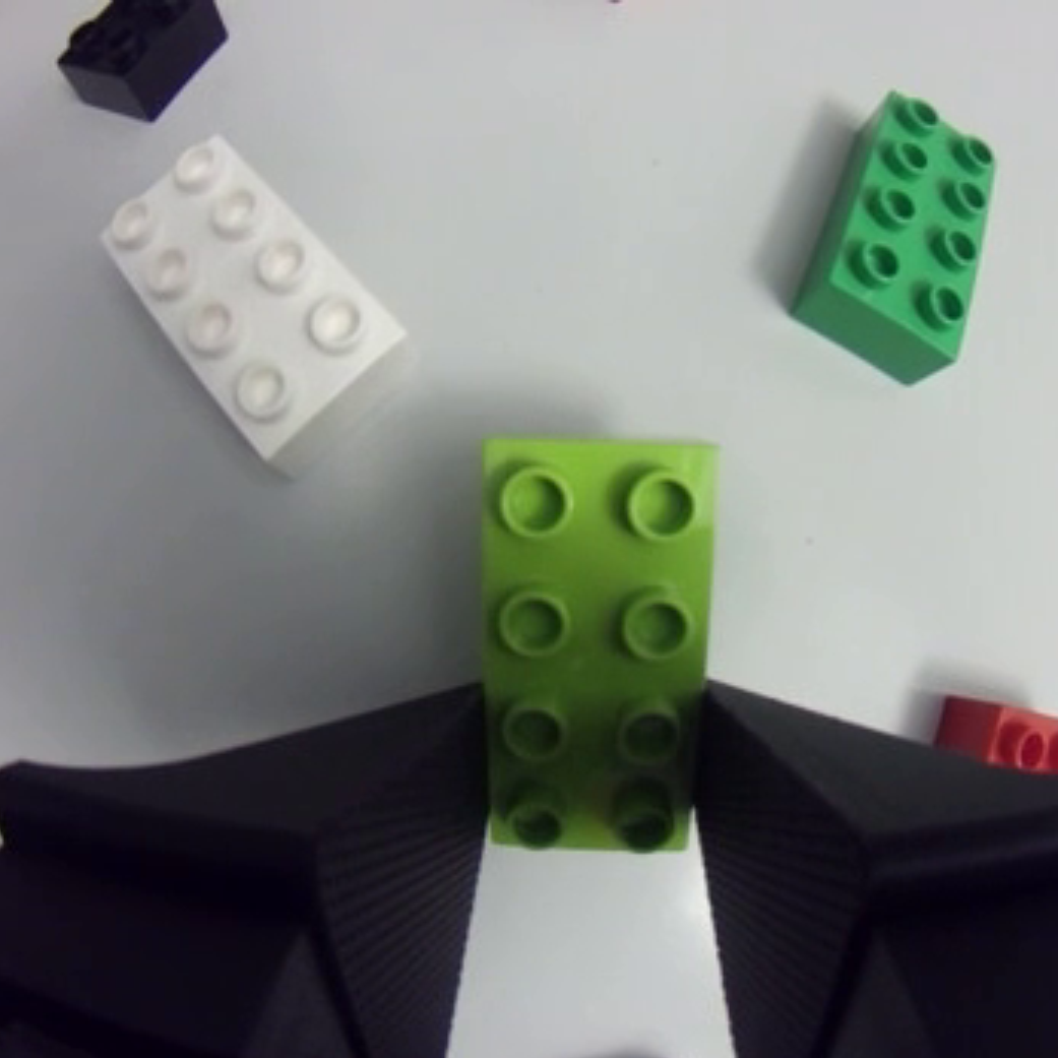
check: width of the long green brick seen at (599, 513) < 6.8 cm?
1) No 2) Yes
2
